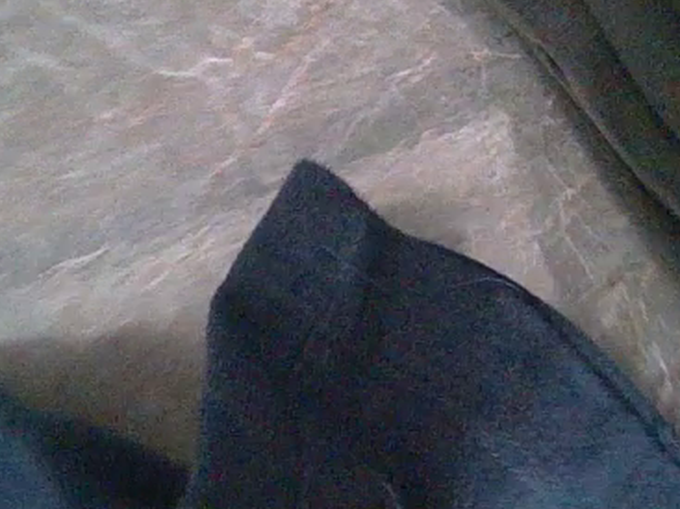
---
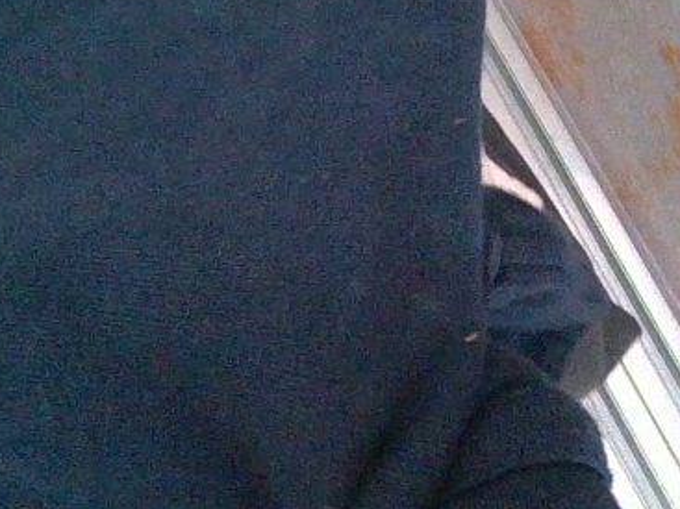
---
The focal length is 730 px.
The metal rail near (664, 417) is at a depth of 0.264 metres.
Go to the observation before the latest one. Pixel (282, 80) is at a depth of 0.137 metres.
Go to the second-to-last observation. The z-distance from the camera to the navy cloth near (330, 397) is 0.126 metres.
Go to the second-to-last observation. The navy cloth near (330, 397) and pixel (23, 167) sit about 0.072 metres from each other.
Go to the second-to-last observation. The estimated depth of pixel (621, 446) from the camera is 0.125 metres.
